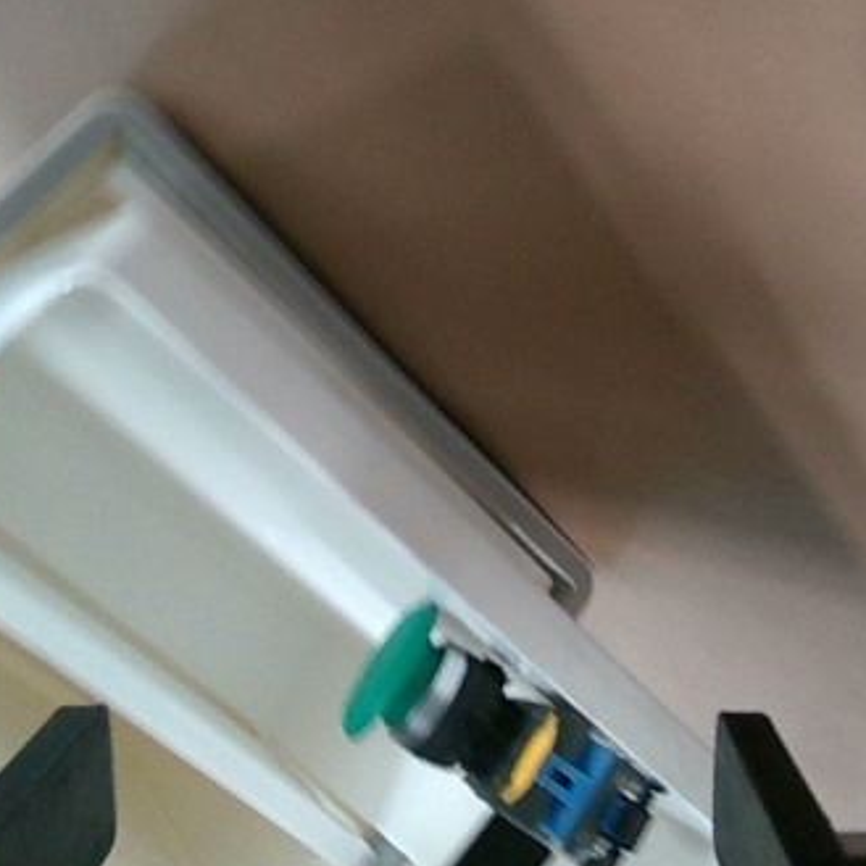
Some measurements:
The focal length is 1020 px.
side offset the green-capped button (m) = left 0.010
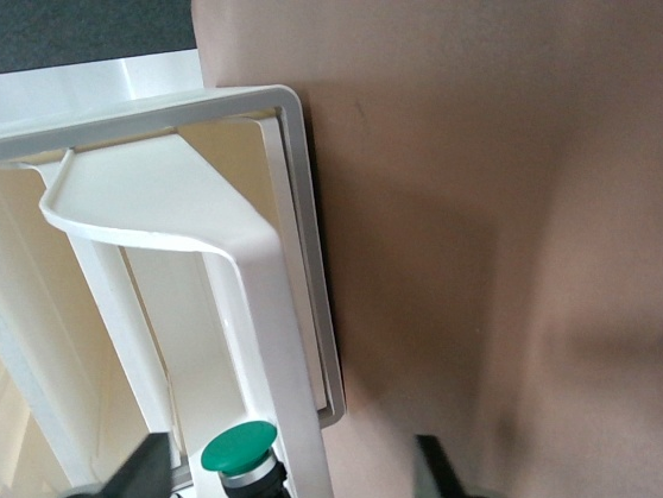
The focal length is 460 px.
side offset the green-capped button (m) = left 0.029
